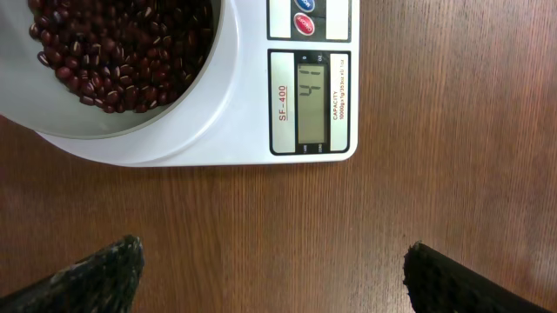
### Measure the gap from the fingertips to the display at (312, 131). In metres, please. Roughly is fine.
0.11 metres away.

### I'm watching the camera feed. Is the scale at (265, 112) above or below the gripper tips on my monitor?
The scale at (265, 112) appears above the gripper tips in the shot.

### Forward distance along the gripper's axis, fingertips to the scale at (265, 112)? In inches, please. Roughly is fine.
4 inches along the approach axis.

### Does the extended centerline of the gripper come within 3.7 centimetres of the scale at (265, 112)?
yep

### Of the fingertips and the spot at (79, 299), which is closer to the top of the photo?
The fingertips are nearer the top of the photo than the spot at (79, 299).

